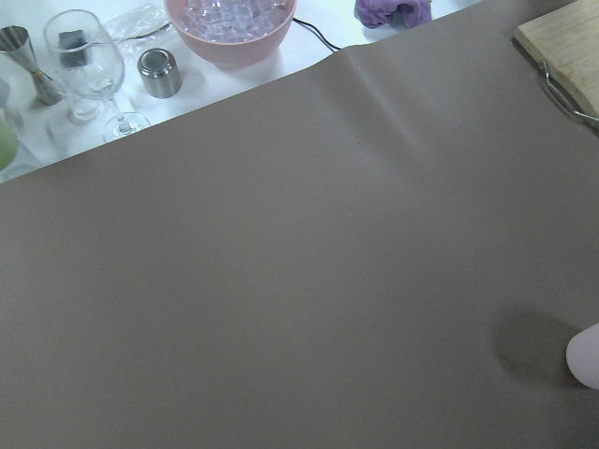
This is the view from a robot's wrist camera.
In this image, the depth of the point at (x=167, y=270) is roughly 48.0 cm.
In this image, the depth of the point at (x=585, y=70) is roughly 58.2 cm.
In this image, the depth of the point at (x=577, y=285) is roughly 48.6 cm.
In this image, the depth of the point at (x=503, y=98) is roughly 58.1 cm.
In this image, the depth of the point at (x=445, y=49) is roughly 61.3 cm.
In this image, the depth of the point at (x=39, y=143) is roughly 61.1 cm.
